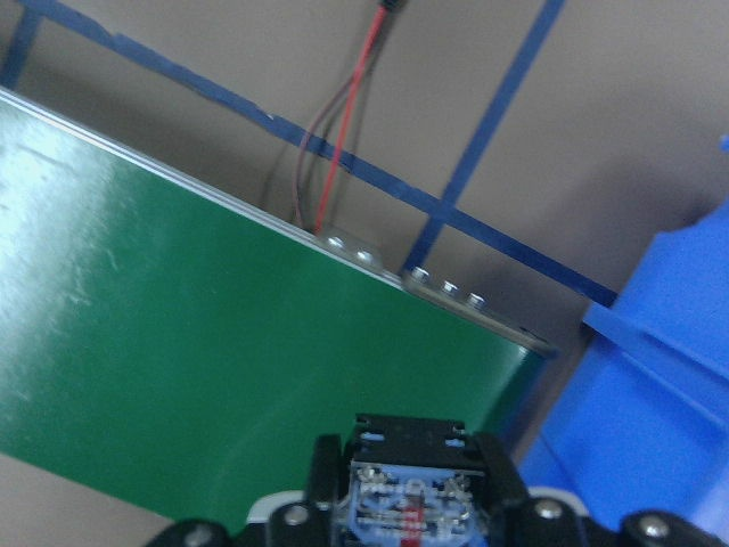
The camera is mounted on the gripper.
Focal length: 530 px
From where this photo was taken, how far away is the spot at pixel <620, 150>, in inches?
Roughly 11.5in.

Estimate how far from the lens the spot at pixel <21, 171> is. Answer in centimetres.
Roughly 21.6cm.

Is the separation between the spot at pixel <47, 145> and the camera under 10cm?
No.

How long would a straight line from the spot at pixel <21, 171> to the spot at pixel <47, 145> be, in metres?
Roughly 0.016m.

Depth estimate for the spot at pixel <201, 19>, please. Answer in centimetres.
Roughly 27.2cm.

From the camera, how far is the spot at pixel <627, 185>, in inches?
Roughly 11.7in.

